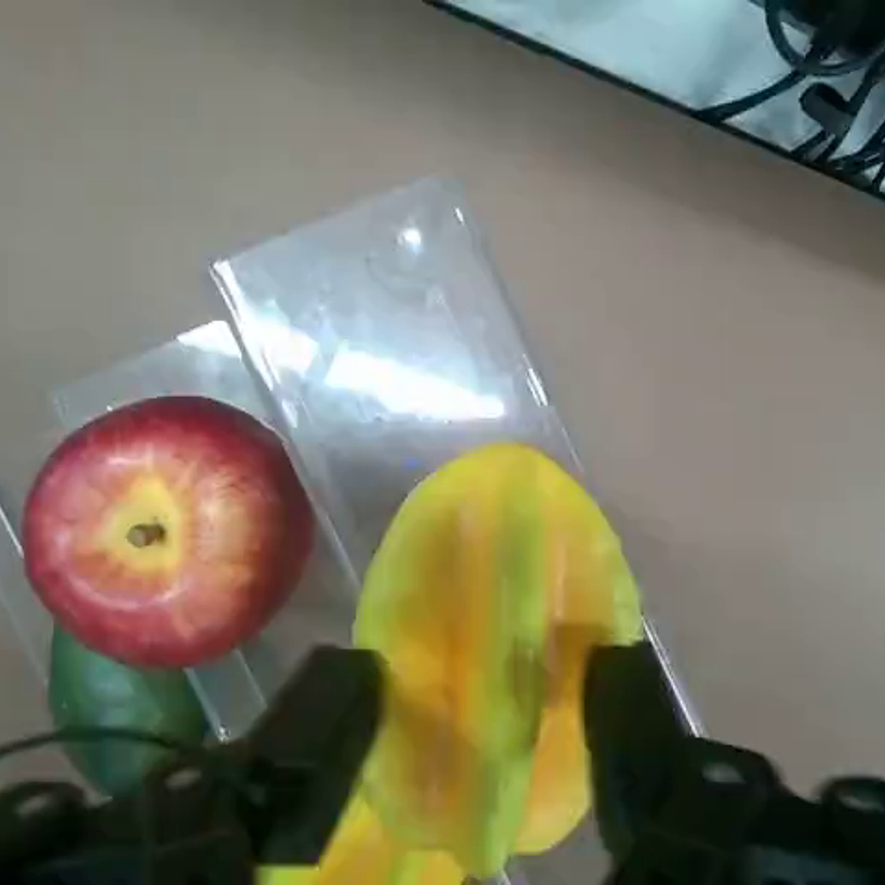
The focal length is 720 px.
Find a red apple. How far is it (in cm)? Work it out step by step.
Position in the image: (166, 530)
Endpoints: (109, 413), (221, 653)
Apparent span = √((221 − 109)² + (653 − 413)²) = 265 px
Actual span ≈ 7.5 cm
Distance = focal length × actual span / apparent span = 720 × 7.5 / 265 = 20.4 cm
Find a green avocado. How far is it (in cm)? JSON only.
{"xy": [96, 690], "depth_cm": 26.3}
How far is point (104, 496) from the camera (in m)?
0.191
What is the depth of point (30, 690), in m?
0.338
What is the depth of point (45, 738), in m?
0.340
